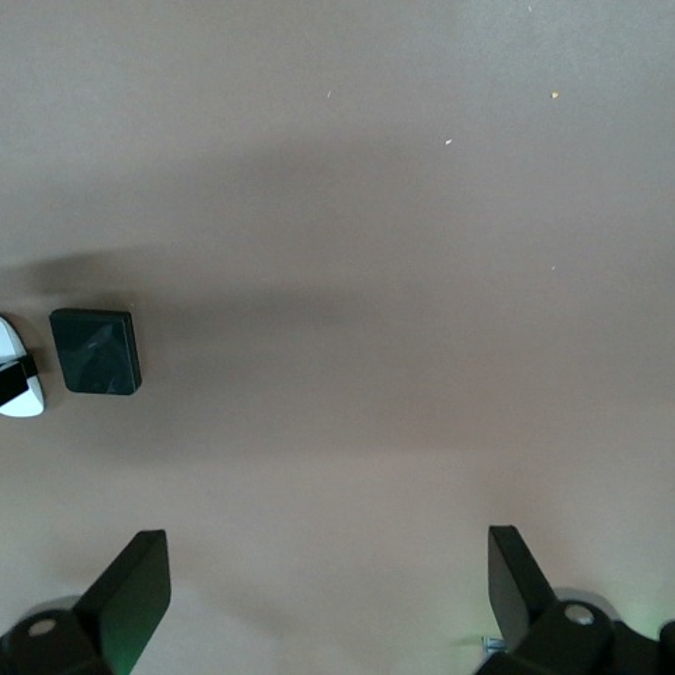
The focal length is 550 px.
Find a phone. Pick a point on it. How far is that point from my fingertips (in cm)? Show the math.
Where the fingertips would meet: pixel (328, 537), depth: about 16.4 cm
Phone: pixel (97, 352), depth: about 50.7 cm
Forward = object depth - fingertip depth = 50.7 - 16.4 = 34.3 cm
Right of the fingertips: about -23.9 cm
Down from the fingertips: about -4.8 cm
Total distance = sqrt(forward^2 + right^2 + down^2) = sqrt(34.3^2 + (-23.9)^2 + (-4.8)^2) = 42.1 cm
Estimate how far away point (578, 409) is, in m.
0.512
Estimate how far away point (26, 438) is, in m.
0.581
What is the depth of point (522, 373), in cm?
50.1
